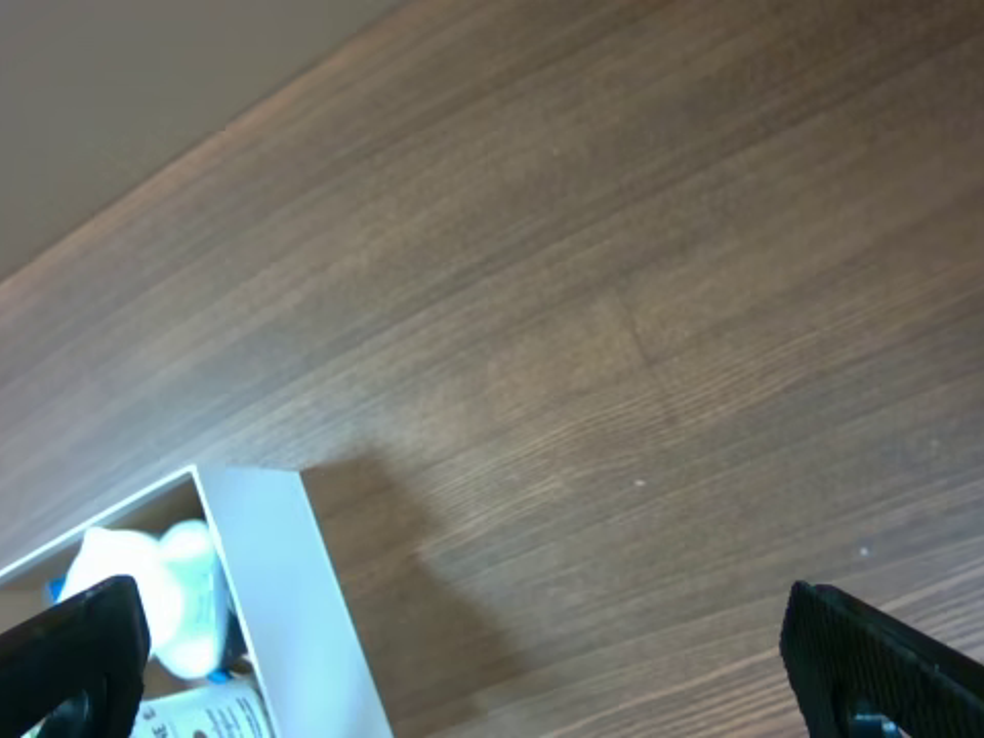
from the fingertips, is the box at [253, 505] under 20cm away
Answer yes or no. no
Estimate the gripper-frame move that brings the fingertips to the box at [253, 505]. 13.6cm left, 16.6cm down, 24.9cm forward
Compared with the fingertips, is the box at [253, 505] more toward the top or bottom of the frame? top
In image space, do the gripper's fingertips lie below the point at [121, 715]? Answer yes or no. no
